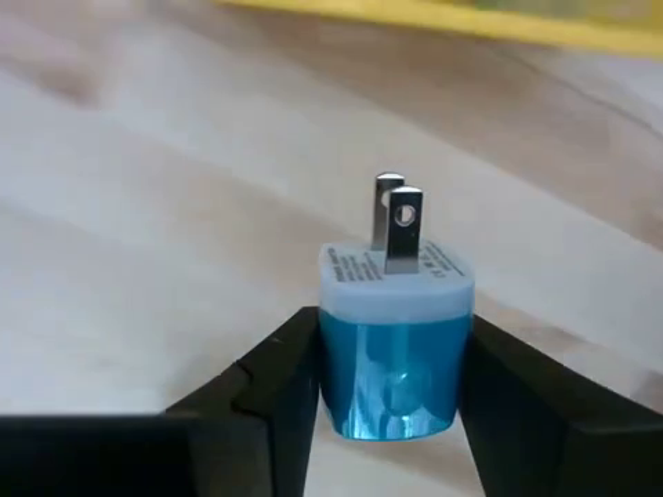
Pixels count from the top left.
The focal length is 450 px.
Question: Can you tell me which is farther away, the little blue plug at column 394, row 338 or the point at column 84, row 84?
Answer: The point at column 84, row 84.

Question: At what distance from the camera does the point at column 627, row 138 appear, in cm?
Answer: 15.3 centimetres.

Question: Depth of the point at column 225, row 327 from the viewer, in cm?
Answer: 17.8 centimetres.

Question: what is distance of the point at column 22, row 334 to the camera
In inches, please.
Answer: 7.2 inches.

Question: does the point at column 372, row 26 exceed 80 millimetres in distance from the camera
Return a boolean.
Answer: True

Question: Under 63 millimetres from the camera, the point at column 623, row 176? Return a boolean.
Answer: False

